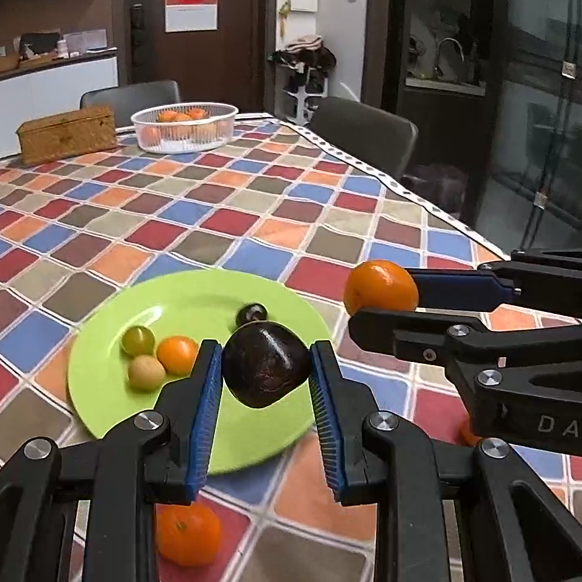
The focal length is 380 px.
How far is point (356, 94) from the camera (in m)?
1.923
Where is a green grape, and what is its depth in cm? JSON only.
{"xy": [139, 340], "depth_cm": 29.4}
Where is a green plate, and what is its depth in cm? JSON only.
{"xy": [209, 296], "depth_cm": 36.6}
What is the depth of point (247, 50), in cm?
224.5
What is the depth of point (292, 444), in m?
0.244
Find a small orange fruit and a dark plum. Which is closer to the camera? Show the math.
Small orange fruit: pixel (178, 354), depth ≈ 28.0 cm
Dark plum: pixel (267, 373), depth ≈ 11.1 cm
Compare the depths: 11.1 < 28.0
Answer: dark plum
